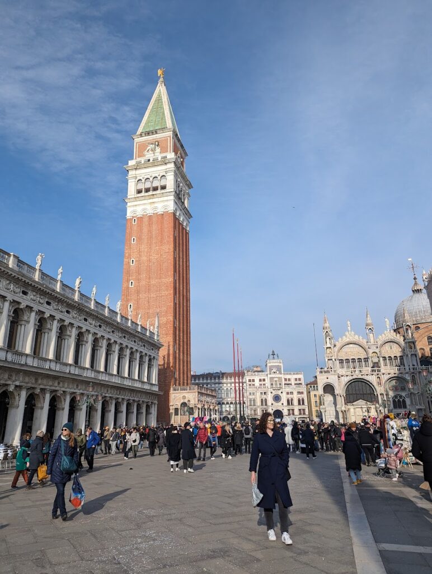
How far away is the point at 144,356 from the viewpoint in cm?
4303

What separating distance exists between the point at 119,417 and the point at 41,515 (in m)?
30.7

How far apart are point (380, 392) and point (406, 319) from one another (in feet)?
73.9

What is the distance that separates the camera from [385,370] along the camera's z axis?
60.9 metres

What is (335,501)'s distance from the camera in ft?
28.0

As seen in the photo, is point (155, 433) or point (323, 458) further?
point (155, 433)

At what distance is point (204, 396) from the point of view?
2042 inches

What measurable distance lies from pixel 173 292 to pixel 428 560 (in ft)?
165

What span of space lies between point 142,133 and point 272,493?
65628 millimetres

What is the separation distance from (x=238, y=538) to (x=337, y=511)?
2.69 metres

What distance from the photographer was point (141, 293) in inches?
2179

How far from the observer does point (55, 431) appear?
1064 inches

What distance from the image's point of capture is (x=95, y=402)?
32062 mm

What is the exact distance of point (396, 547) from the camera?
536cm

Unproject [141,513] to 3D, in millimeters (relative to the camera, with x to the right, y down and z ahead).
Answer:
(-1417, 4327, 7516)

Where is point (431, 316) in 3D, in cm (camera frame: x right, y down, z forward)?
(4023, 558, 7331)

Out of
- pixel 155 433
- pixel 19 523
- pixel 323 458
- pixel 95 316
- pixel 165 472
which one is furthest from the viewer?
pixel 95 316

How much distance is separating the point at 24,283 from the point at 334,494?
21.3 metres

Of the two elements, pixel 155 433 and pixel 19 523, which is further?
pixel 155 433

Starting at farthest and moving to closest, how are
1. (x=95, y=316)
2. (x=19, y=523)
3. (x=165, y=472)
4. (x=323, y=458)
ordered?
1. (x=95, y=316)
2. (x=323, y=458)
3. (x=165, y=472)
4. (x=19, y=523)

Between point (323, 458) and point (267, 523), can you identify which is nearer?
point (267, 523)

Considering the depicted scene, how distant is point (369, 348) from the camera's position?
62.9 meters

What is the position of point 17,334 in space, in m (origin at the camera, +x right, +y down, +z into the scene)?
(-12.09, 2.92, 23.97)
